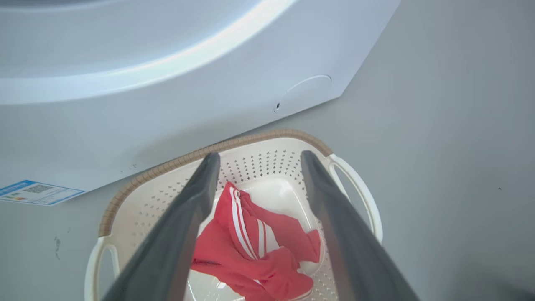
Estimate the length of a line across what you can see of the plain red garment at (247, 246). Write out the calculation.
Real size ≈ 16.1 cm
Edge pixels: (207, 224), (313, 282)
Size in the image = √((313 − 207)² + (282 − 224)²) = 121 px
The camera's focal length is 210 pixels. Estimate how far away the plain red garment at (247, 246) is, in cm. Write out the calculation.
Depth = focal length × real size ÷ size in the image = 210 × 16.1 ÷ 121 = 27.9 cm
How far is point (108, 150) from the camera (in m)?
0.295
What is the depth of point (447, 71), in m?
0.527
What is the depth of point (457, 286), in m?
0.345
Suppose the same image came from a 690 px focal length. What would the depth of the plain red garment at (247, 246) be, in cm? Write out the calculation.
Depth = focal length × real size ÷ size in the image = 690 × 16.1 ÷ 121 = 91.8 cm
